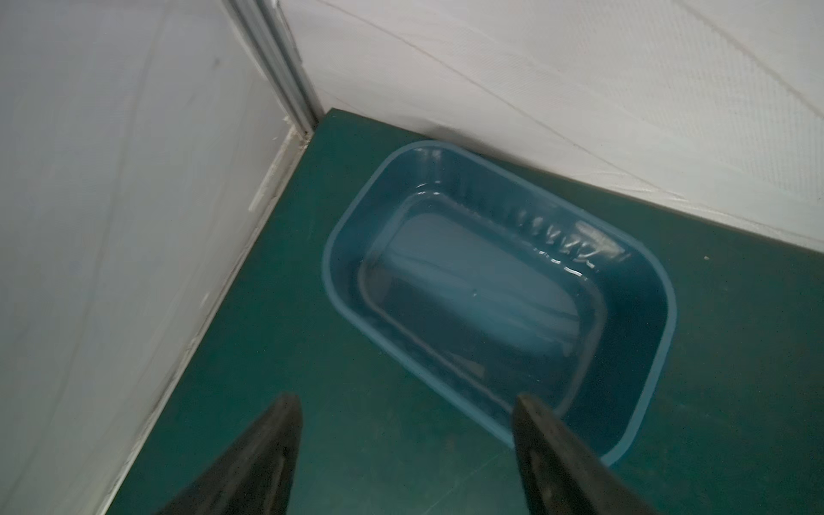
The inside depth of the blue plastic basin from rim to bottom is 0.062 m.
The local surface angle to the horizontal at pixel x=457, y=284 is 1 degree.
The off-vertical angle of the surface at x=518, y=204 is 4 degrees.
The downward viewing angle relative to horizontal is 72 degrees.
